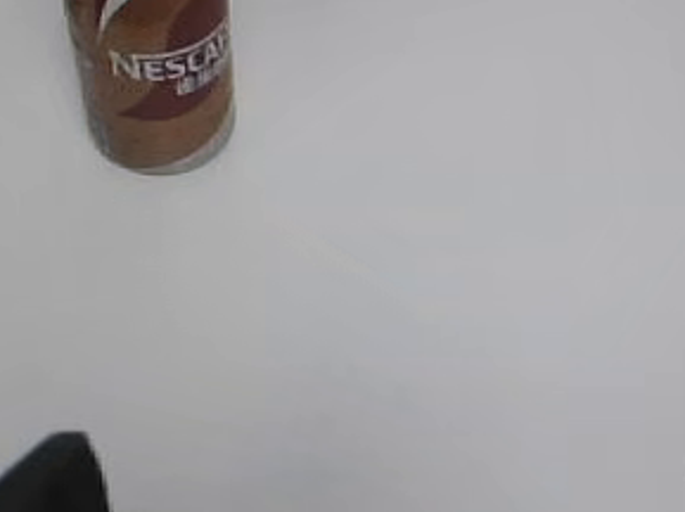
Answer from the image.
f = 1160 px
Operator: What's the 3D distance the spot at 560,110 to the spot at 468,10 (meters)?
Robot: Around 0.067 m
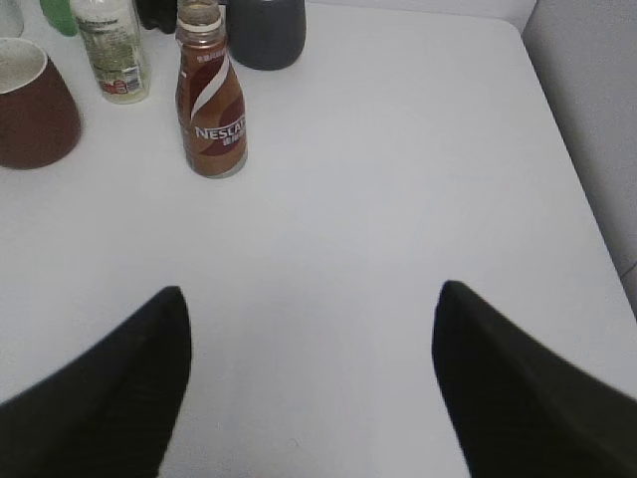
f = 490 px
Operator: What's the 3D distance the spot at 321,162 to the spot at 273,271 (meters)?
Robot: Around 0.125 m
